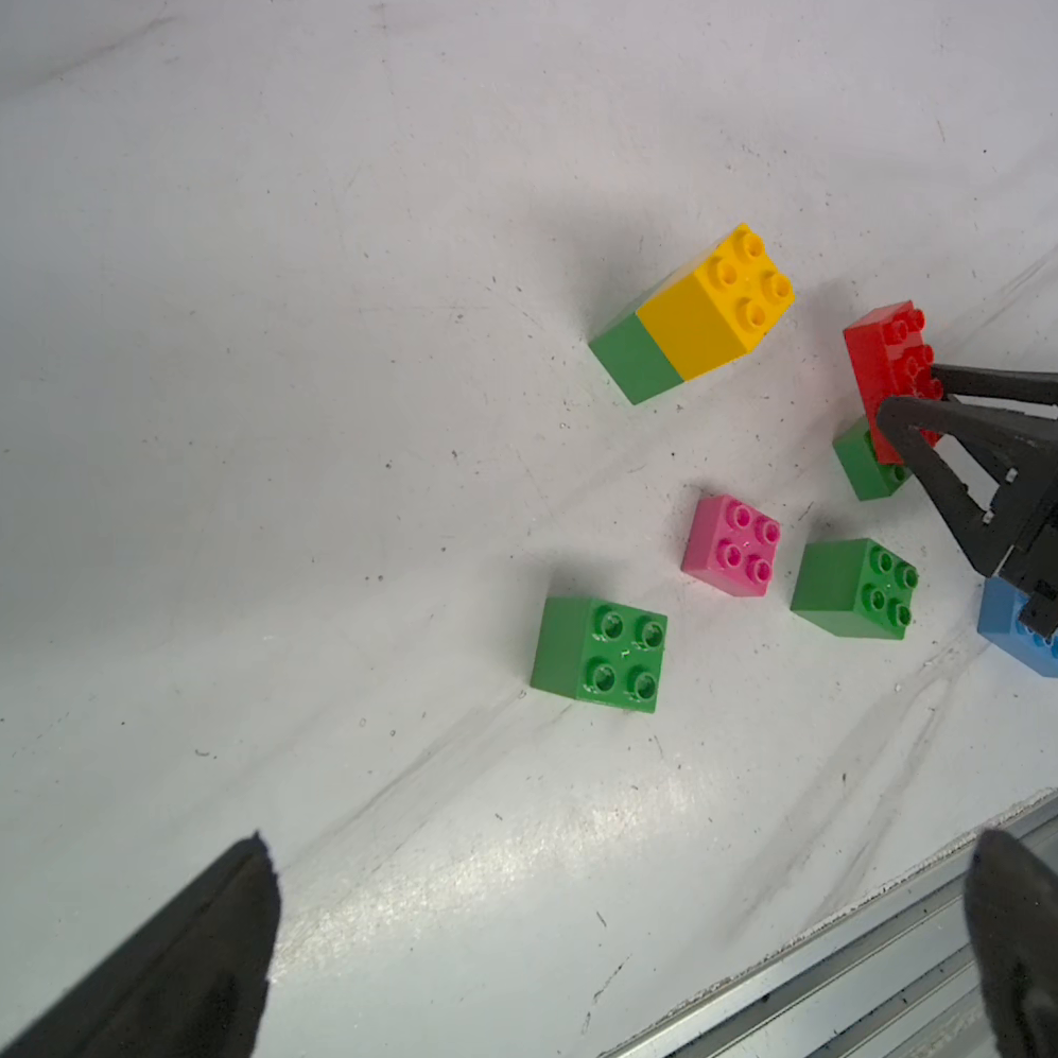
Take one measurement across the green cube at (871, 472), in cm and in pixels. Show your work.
Actual size ≈ 3.7 cm
Opposite edges: (841, 434), (890, 495)
Size in the image = sqrt((890 - 841)^2 + (495 - 434)^2) = 78 px
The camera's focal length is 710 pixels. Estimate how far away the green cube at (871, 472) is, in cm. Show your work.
Distance = focal length * actual size / size in the image = 710 * 3.7 / 78 = 33.7 cm
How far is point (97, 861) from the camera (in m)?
0.197
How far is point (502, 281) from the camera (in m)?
0.282
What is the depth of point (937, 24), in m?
0.457
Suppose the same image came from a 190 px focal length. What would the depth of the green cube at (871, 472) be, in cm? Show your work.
Distance = focal length * actual size / size in the image = 190 * 3.7 / 78 = 9.0 cm
